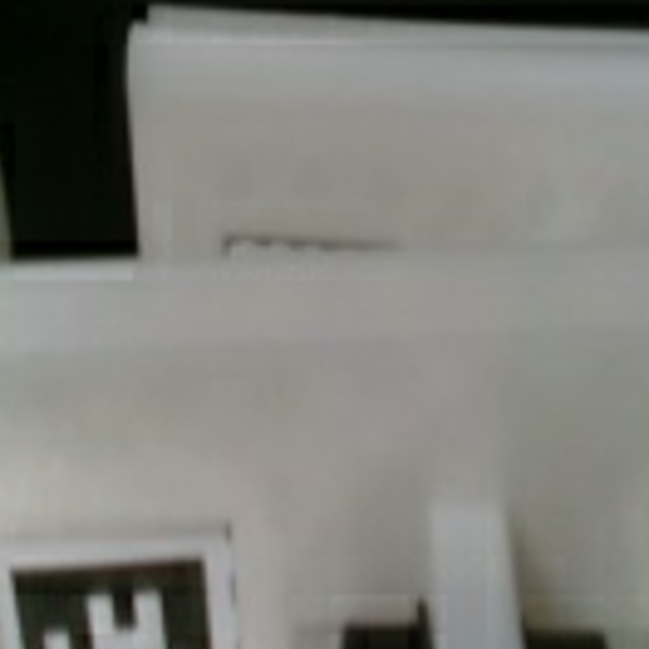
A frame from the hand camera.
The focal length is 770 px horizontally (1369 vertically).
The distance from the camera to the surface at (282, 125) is 11.0cm.
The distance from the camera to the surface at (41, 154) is 13.0cm.
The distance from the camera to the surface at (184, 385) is 7.3cm.
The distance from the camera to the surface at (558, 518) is 7.4cm.
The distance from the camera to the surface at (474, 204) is 10.8cm.
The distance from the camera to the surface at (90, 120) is 12.7cm.
